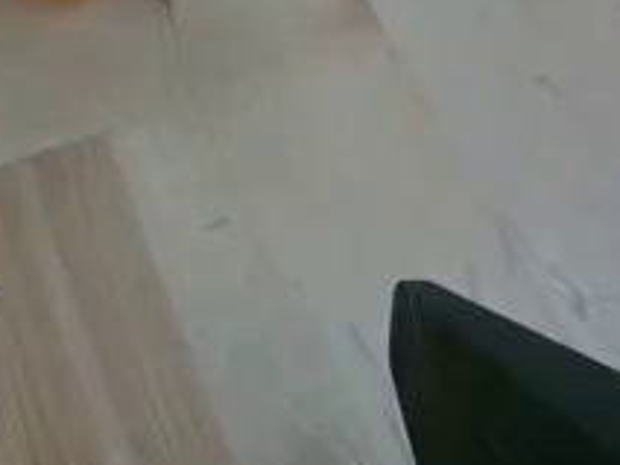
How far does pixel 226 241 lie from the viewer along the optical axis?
0.500 ft

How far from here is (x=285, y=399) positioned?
0.143m

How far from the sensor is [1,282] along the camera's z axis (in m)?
0.147

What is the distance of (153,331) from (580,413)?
0.260 ft

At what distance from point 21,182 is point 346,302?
56 mm

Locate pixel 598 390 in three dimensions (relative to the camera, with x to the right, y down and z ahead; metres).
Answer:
(0.022, 0.012, 0.084)

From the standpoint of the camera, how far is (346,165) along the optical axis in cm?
15.9

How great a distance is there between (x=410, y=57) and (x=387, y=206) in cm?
2.9

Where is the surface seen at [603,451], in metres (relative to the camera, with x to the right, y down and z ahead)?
(0.020, 0.015, 0.075)

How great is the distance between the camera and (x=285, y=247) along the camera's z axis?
0.153 meters

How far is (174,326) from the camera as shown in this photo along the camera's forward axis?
146 mm

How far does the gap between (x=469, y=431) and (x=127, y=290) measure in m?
0.069

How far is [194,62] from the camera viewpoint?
0.544 feet

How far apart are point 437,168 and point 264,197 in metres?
0.028

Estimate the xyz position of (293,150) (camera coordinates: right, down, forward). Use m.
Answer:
(-0.003, -0.014, 0.160)

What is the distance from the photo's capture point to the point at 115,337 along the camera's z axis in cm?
14.5

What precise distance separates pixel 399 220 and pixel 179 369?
42 millimetres

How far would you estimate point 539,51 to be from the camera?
0.171 meters
